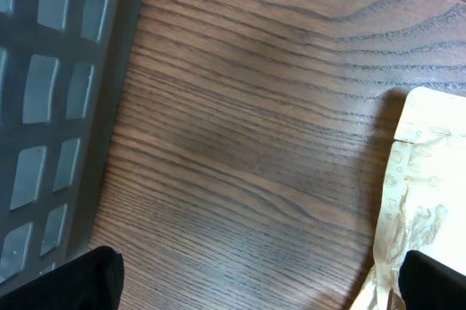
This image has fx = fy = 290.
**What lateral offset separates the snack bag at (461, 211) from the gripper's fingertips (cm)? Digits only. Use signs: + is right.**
8.7

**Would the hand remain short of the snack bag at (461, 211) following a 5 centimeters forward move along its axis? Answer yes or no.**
No.

